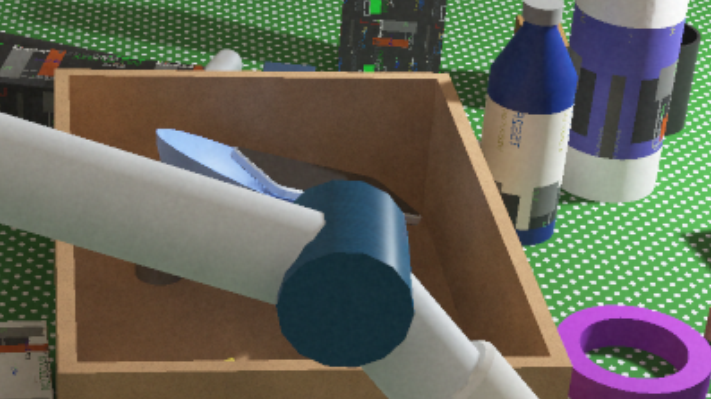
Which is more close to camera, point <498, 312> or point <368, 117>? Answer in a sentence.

Point <498, 312> is the nearer one.

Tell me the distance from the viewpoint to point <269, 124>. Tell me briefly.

About 1.45 meters.

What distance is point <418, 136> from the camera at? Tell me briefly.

Estimated at 1.47 meters.

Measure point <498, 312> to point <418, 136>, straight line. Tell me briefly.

About 0.26 meters.

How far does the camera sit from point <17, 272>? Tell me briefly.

Maybe 1.38 meters.

